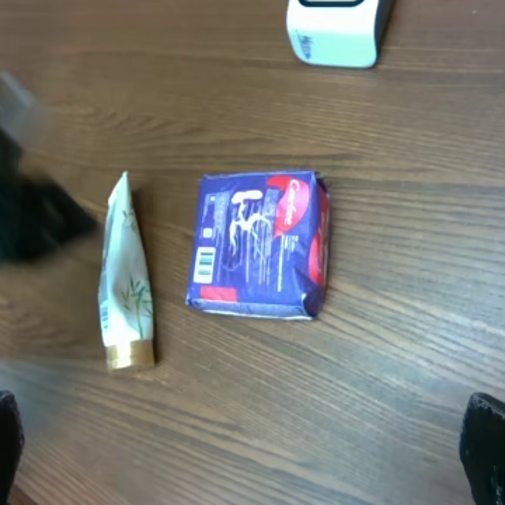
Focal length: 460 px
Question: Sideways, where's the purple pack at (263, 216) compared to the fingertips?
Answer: 1.9 cm to the right, approximately.

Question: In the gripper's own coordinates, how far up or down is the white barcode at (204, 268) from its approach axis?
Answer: It's 12.0 cm down.

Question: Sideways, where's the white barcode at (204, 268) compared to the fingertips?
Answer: 3.4 cm to the left, approximately.

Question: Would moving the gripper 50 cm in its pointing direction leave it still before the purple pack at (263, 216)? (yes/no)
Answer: No.

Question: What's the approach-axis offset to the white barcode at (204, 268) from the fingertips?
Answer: The white barcode at (204, 268): 30.6 cm.

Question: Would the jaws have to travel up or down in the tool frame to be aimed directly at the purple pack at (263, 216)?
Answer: Shift down.

